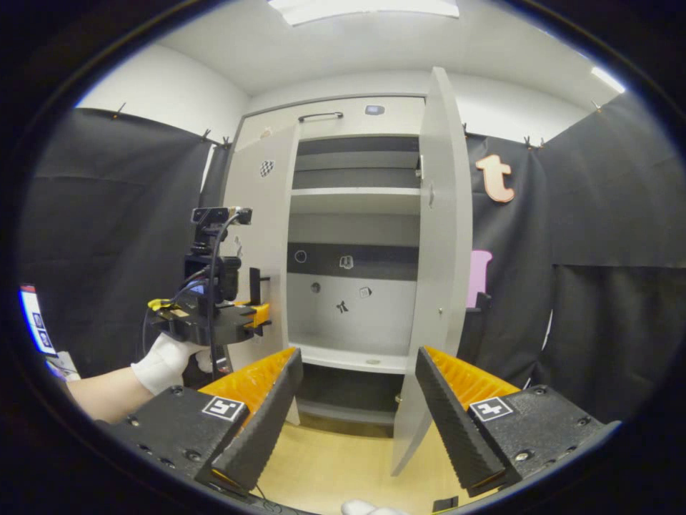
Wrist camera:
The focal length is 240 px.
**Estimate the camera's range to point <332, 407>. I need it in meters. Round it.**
0.58

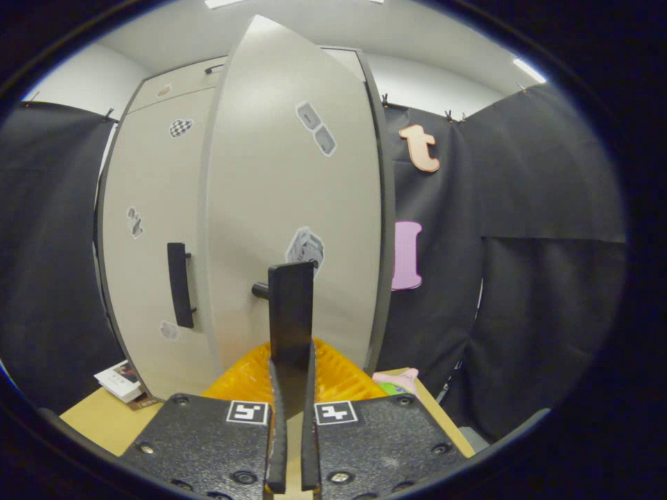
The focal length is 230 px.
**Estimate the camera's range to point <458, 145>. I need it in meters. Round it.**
0.93

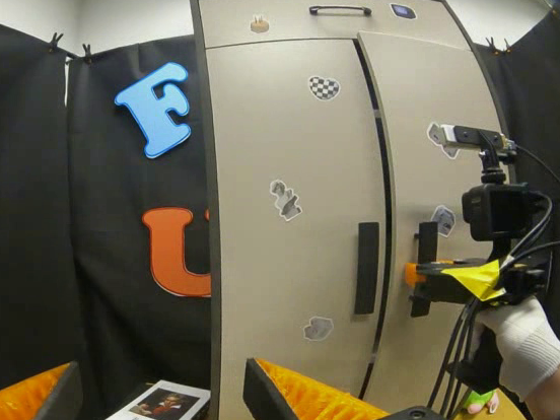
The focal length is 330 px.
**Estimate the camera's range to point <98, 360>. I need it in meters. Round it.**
0.89

